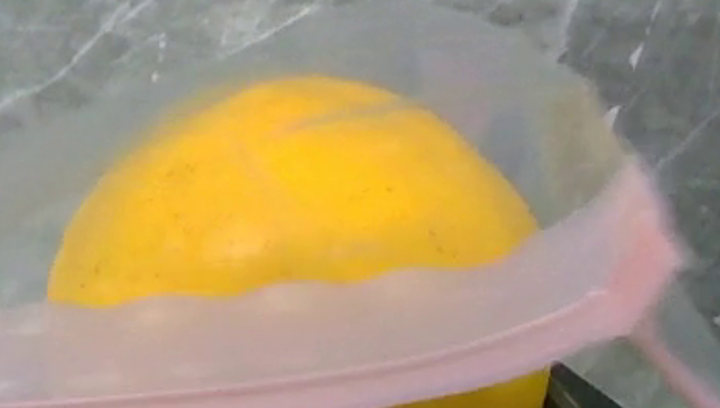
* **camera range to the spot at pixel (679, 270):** 35.7 cm
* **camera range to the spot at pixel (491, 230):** 11.4 cm
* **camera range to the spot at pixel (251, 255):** 10.4 cm
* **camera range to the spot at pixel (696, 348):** 36.5 cm
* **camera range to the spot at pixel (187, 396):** 10.1 cm
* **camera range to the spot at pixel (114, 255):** 10.8 cm
